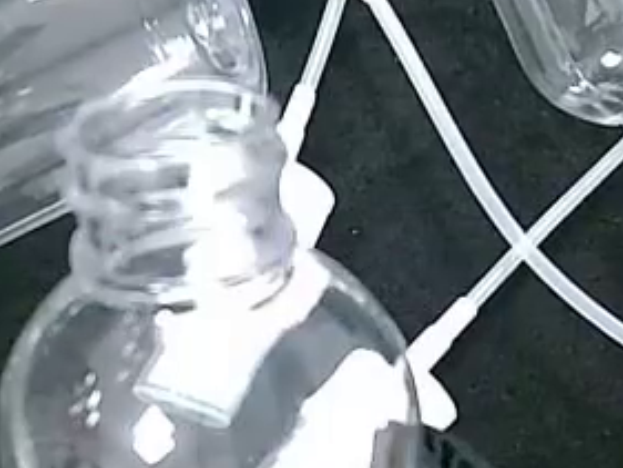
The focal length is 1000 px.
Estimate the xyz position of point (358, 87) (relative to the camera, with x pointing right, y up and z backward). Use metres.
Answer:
(0.009, 0.027, -0.192)

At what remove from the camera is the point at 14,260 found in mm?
178

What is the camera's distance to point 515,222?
0.630 ft

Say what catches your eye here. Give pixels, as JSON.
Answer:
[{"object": "uncapped bottle", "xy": [200, 362]}]

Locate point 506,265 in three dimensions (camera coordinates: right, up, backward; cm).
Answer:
(3.7, -0.6, -19.1)

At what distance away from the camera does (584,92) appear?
183 mm

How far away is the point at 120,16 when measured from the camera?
0.17 meters

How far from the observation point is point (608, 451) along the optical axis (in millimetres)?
190

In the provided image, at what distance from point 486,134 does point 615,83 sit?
0.03 meters

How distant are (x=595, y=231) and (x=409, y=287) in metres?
0.04

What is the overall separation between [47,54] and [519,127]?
88 mm

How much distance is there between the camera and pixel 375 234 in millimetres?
188

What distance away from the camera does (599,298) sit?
0.637ft

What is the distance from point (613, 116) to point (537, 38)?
0.02 metres

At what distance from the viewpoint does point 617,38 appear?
17.6 cm
